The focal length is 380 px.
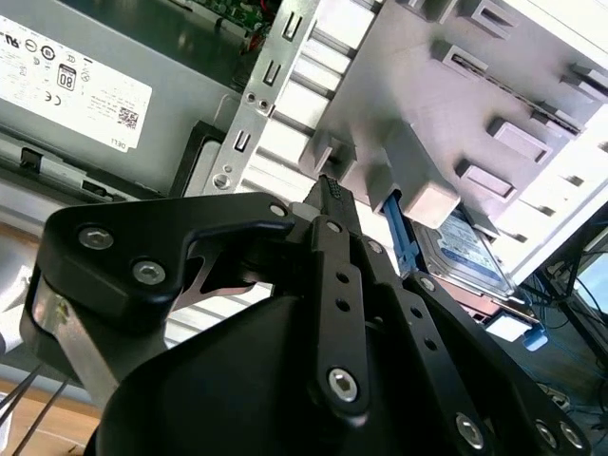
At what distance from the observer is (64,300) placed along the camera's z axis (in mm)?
74

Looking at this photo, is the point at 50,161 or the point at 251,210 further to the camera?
the point at 50,161

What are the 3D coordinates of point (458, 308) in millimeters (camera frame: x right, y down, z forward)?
(46, 24, 111)

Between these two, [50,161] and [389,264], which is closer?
[389,264]

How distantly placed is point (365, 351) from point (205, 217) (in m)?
0.05

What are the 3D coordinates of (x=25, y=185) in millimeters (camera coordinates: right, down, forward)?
(-157, -23, 211)

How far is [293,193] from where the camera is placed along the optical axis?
0.40m

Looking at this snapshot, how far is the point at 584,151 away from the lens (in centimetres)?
36.2

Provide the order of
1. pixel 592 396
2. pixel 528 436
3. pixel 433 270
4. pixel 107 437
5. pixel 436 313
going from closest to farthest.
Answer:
1. pixel 107 437
2. pixel 528 436
3. pixel 436 313
4. pixel 433 270
5. pixel 592 396

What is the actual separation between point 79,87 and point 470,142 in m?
0.32

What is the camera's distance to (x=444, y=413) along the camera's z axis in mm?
65

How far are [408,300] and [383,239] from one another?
13.16 inches

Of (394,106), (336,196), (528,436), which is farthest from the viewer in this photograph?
(394,106)

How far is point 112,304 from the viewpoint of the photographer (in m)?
0.07

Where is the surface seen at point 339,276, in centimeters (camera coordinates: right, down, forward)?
(0.9, 1.3, 9.6)

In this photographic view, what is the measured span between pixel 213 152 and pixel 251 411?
0.16m

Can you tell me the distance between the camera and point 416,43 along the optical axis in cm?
31.3

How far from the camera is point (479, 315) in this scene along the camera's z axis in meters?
0.27

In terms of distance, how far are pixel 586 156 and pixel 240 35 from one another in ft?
1.14

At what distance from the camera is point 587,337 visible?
102.4cm

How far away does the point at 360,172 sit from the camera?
1.238ft

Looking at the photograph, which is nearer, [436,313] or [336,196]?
[436,313]

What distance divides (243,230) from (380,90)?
10.89 inches
